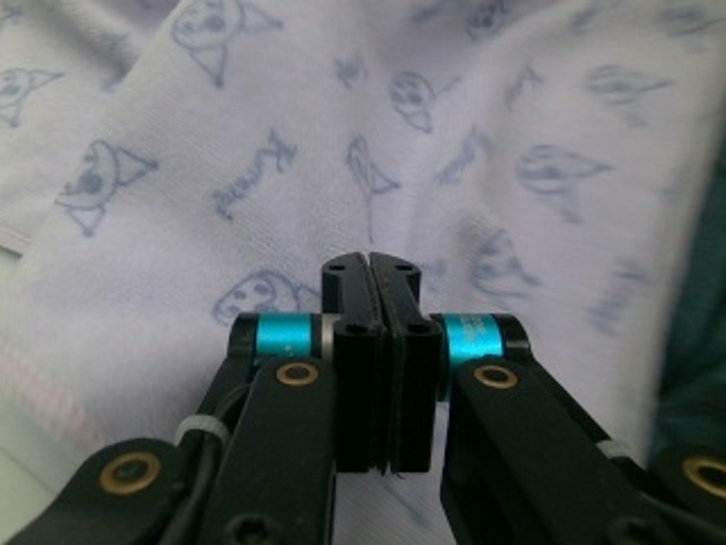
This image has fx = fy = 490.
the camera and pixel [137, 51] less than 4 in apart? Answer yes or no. No
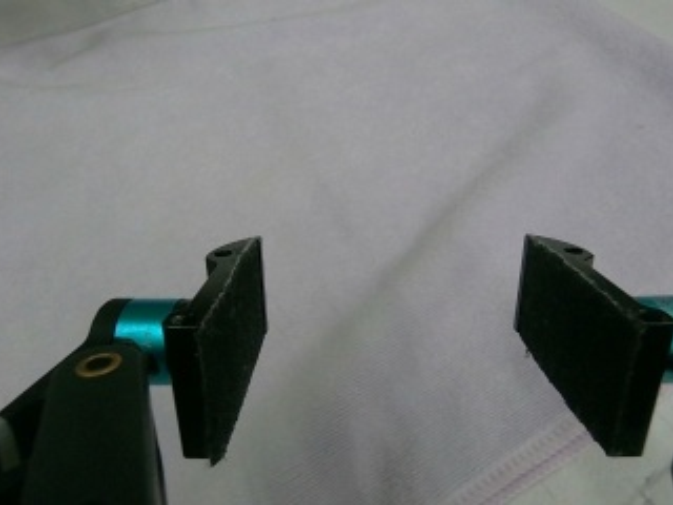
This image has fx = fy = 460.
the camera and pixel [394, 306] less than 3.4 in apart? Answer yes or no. No
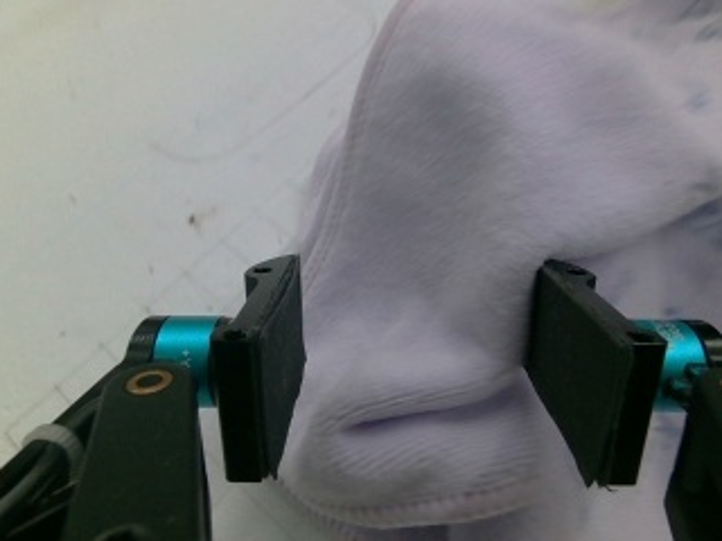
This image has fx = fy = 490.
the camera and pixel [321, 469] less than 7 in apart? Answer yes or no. Yes
